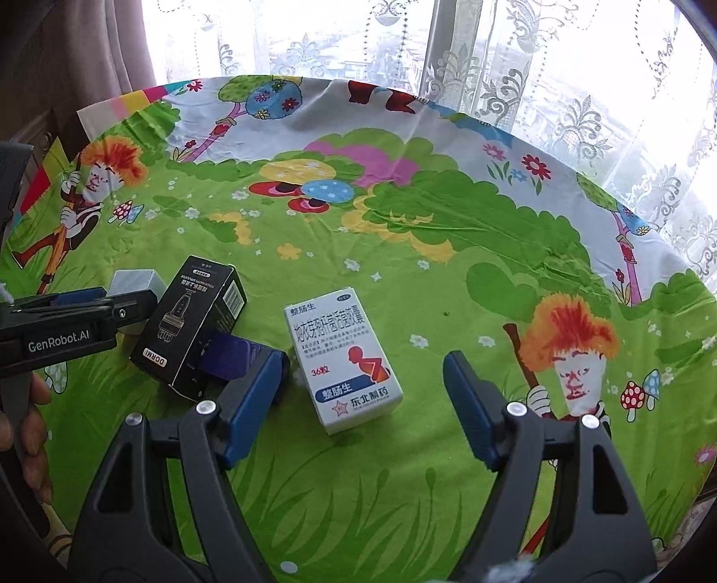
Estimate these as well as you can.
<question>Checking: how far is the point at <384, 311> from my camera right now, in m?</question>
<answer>0.192 metres</answer>
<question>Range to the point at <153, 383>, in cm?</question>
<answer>13.8 centimetres</answer>
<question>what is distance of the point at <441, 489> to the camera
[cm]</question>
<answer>12.1 centimetres</answer>
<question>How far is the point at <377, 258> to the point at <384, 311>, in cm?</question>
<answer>4.7 centimetres</answer>
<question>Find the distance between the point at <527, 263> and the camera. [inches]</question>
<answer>8.9 inches</answer>
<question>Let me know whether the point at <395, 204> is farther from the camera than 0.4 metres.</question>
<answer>Nope</answer>
